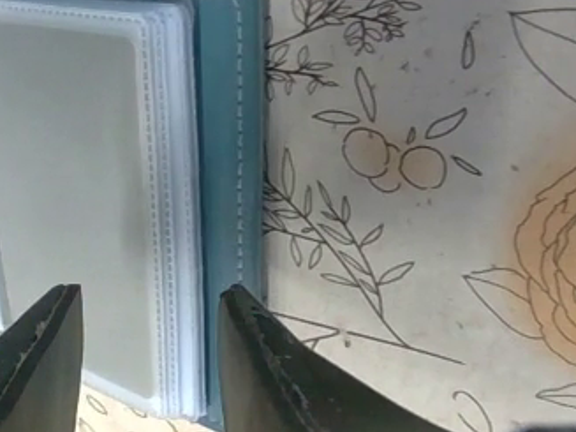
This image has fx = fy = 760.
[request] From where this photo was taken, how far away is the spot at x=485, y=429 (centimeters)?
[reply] 15.3 cm
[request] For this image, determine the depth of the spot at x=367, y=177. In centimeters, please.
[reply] 14.5 cm
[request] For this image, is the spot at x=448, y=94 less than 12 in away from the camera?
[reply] Yes
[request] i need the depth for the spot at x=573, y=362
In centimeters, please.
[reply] 14.0 cm
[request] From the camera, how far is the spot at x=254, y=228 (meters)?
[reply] 0.158 m
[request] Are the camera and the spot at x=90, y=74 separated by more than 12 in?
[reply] No
